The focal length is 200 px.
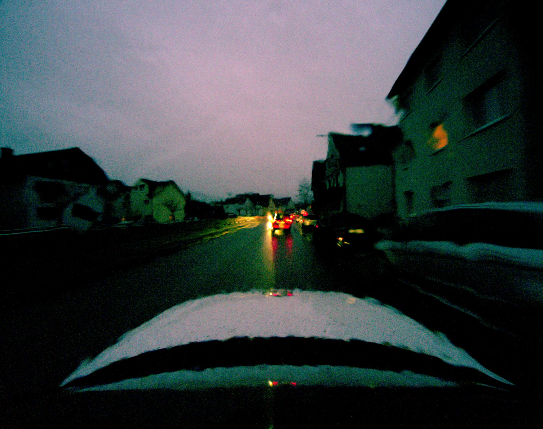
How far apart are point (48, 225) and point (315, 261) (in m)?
30.3

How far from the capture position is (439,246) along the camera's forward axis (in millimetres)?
2813

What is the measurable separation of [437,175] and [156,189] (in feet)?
138

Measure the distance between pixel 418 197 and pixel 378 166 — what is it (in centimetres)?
884

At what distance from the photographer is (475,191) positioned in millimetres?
6854

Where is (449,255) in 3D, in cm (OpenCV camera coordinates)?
(226, 54, 265)

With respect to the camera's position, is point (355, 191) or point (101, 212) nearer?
point (355, 191)

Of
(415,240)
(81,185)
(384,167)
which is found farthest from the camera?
(81,185)

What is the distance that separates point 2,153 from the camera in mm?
24544

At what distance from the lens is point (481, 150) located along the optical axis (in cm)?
634

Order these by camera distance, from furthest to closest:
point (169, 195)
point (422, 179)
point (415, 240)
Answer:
point (169, 195) > point (422, 179) > point (415, 240)

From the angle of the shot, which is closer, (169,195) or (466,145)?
(466,145)

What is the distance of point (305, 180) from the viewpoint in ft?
81.6

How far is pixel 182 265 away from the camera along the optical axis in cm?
646

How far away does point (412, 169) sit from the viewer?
10806 millimetres

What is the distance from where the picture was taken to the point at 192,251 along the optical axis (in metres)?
8.50

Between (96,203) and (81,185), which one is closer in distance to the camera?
(81,185)

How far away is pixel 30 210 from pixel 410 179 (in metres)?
33.9

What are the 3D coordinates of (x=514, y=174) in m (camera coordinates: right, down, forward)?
(6.33, -1.01, 5.37)

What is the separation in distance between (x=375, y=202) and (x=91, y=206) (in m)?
34.1

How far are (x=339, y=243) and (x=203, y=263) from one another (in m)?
4.78

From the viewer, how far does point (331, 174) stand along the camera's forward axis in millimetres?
22533

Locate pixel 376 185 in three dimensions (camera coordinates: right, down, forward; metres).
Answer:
(9.16, -2.46, 18.30)
